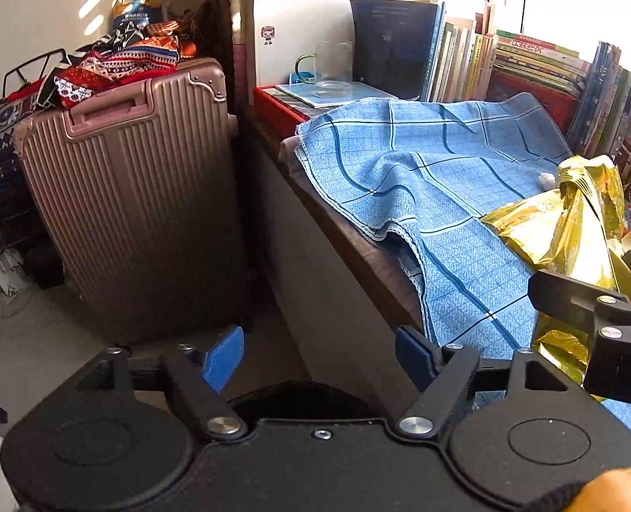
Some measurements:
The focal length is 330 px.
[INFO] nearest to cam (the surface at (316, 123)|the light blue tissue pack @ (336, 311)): no light blue tissue pack in this image
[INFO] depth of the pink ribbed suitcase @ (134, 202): 616 mm
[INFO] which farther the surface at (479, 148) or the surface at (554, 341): the surface at (479, 148)
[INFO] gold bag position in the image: (565, 220)
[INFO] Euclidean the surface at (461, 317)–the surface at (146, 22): 1285 mm
